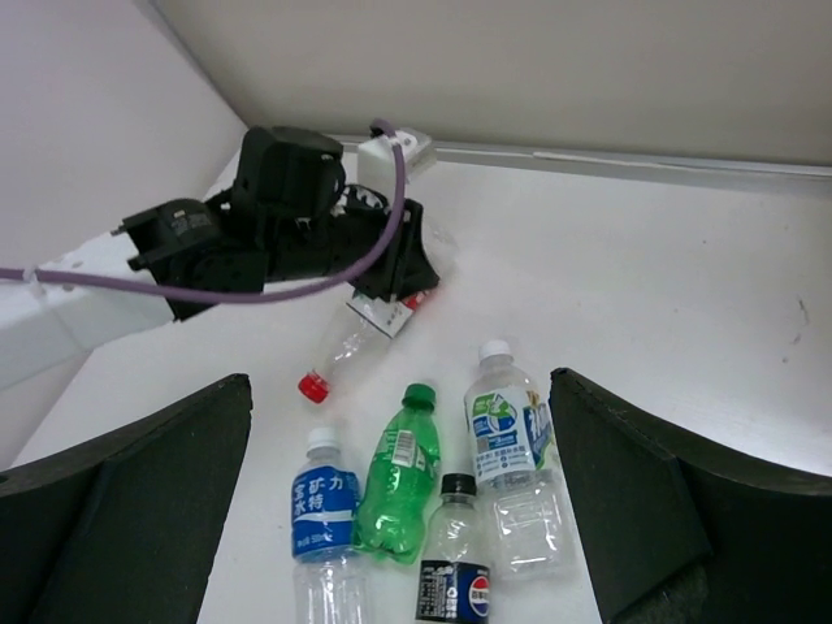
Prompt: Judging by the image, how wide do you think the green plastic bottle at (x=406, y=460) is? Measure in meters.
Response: 0.056 m

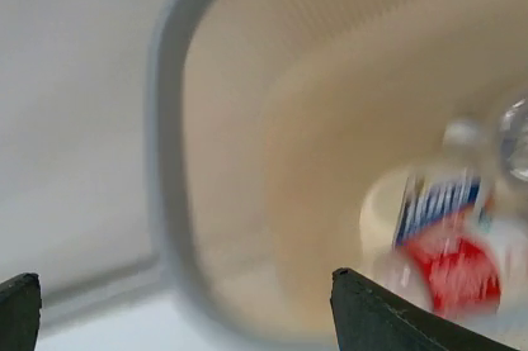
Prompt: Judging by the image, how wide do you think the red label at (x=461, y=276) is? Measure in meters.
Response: 0.041 m

